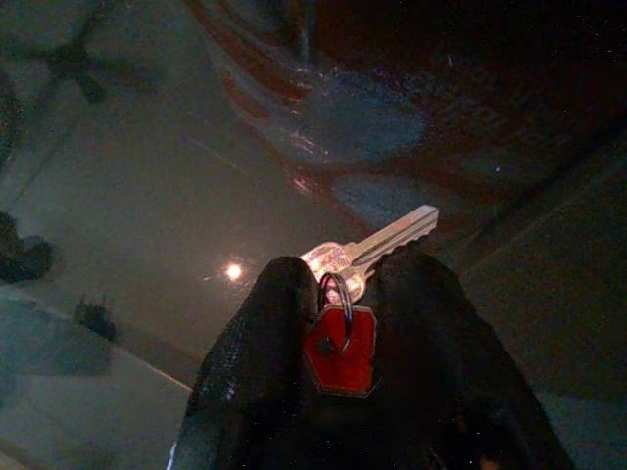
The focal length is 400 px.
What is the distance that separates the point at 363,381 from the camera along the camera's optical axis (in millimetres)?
84

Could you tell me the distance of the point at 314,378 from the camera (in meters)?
0.085

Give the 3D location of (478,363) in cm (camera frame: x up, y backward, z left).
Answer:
(-2.1, -6.2, -2.6)

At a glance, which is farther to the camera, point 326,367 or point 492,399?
point 326,367

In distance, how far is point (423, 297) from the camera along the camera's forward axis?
0.075 metres

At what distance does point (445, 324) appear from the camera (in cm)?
6.8

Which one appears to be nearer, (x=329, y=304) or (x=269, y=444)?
(x=269, y=444)

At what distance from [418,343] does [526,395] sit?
18 mm

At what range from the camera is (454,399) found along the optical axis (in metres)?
0.060

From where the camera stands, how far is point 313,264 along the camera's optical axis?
10.0 cm

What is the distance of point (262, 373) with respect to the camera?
0.061 metres

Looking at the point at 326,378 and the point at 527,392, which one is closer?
the point at 527,392

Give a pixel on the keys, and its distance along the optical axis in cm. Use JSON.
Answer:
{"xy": [364, 257], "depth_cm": 10.0}

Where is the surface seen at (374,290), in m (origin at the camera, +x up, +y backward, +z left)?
(-0.014, -0.094, -0.015)

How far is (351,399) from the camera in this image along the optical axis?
8.1 centimetres
